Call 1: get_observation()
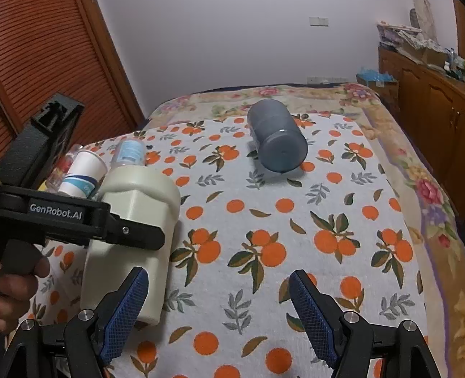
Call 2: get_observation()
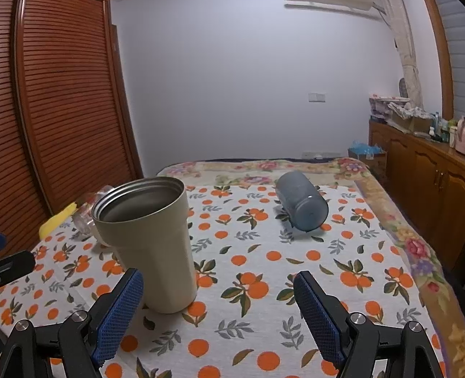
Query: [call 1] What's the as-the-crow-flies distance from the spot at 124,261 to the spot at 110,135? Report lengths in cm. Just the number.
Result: 123.0
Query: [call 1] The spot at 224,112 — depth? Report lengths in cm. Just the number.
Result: 111.9
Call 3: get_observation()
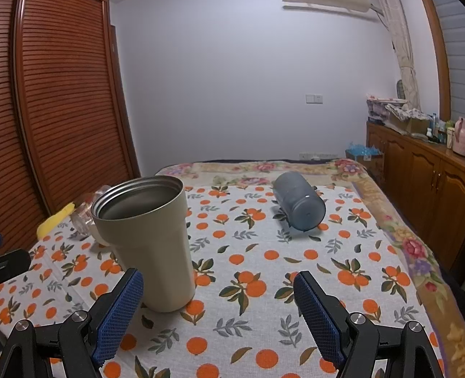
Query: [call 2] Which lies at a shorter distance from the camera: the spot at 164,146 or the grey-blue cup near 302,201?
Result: grey-blue cup near 302,201
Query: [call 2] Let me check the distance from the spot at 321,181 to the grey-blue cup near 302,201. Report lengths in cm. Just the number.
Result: 93.7
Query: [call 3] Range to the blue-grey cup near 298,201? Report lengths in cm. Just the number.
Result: 32.1
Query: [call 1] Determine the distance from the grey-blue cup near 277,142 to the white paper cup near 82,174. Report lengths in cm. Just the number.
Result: 30.1
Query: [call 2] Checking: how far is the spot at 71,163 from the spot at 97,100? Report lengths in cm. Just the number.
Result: 41.9
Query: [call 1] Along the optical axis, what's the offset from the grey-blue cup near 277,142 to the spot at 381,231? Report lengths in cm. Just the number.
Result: -5.7
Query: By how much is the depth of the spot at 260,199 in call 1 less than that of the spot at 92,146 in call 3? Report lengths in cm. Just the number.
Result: 75.6
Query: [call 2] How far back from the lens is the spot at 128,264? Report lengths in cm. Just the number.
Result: 17.3
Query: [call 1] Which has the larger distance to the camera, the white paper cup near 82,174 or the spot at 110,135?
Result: spot at 110,135
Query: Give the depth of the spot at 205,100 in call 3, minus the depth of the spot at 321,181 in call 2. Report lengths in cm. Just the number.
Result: 95.1
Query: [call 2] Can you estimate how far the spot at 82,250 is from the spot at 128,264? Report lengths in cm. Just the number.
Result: 23.6
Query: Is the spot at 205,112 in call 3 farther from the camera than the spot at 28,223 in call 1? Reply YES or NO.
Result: YES
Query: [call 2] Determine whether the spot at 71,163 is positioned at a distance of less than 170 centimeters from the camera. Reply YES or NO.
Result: YES
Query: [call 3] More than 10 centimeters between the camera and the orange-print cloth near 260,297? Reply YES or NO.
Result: YES
